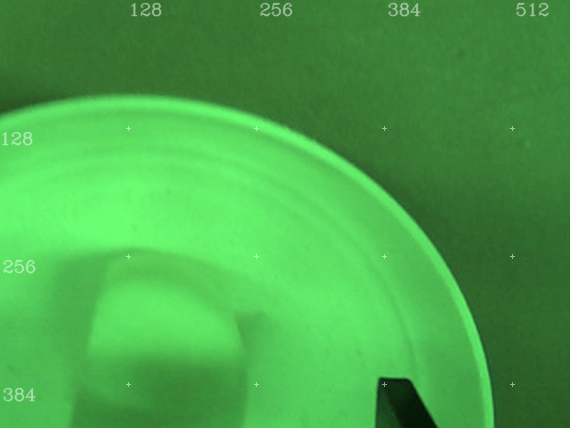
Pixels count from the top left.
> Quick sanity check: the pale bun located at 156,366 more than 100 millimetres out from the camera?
Yes.
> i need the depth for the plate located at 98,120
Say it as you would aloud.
One hundred sixty-two millimetres.
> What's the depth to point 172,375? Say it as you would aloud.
One hundred eighty-eight millimetres.
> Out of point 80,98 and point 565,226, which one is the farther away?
Point 565,226.
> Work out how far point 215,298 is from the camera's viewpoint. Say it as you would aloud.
One hundred eighty-nine millimetres.
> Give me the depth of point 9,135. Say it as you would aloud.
One hundred fifty-seven millimetres.
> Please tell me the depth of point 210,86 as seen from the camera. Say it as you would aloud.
One hundred eighty-six millimetres.
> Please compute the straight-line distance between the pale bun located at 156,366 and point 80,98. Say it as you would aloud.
Seventy-seven millimetres.
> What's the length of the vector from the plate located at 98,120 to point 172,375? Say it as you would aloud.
Seventy-four millimetres.
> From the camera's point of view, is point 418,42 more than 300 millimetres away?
No.
